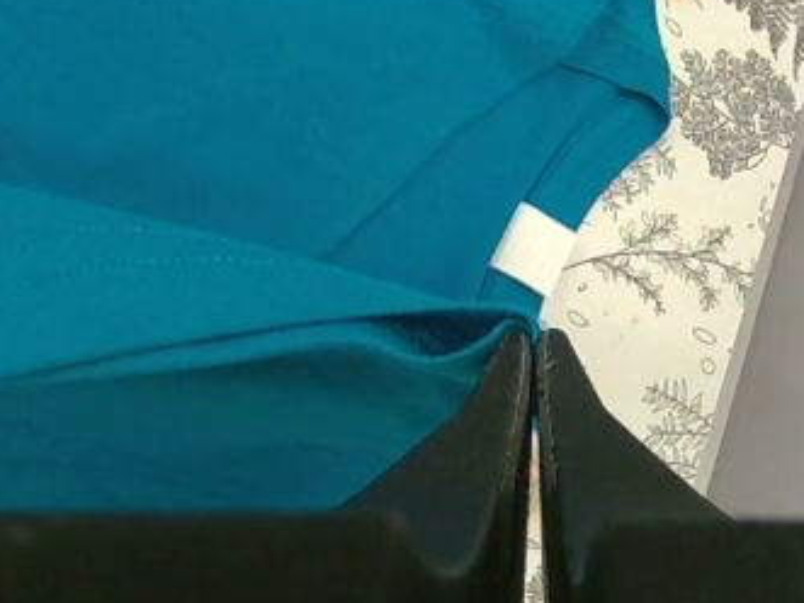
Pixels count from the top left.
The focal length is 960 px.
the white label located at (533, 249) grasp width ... 24 millimeters.
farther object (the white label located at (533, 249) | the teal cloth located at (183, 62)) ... The white label.
